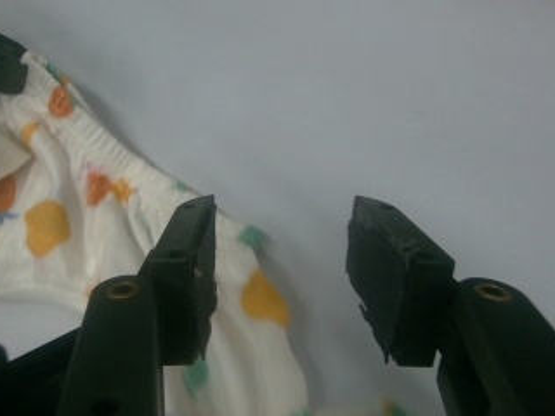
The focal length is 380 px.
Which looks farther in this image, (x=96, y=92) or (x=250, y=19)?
(x=250, y=19)

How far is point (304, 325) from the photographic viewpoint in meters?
0.179

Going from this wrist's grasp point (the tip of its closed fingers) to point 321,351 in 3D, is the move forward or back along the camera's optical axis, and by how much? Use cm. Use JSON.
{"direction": "forward", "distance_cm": 6.1}

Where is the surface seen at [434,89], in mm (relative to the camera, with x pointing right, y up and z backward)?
(98, 75, -246)

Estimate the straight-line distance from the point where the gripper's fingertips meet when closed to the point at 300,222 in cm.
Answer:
9.3

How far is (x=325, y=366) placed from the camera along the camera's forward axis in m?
0.170

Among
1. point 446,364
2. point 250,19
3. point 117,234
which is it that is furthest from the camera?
point 250,19

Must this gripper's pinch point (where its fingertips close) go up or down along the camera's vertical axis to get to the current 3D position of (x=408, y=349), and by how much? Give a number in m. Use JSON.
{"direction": "down", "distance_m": 0.023}

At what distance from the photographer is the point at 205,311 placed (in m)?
0.083

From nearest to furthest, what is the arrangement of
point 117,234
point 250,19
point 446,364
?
point 446,364 → point 117,234 → point 250,19

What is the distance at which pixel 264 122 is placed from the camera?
238 mm

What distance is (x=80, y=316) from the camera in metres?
0.184

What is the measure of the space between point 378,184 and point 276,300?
0.087 m

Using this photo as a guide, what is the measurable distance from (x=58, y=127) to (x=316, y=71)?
167 mm

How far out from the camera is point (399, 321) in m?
0.079

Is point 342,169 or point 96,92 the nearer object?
point 342,169

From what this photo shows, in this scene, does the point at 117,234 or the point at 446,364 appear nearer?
the point at 446,364

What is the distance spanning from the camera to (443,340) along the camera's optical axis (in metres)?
0.076

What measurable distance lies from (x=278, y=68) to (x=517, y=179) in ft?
0.520

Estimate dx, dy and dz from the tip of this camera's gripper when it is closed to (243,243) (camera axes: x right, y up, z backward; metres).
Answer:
(-0.017, -0.012, -0.081)

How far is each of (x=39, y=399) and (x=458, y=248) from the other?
189mm

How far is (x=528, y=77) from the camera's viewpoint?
0.815ft

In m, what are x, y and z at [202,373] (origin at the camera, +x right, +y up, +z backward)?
(-0.033, -0.073, -0.164)

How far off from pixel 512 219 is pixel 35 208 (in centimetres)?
24.9

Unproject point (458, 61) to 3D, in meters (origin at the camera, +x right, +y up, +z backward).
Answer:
(0.118, 0.096, -0.257)

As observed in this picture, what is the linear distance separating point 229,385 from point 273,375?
0.063 ft

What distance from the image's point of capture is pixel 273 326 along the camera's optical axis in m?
0.172
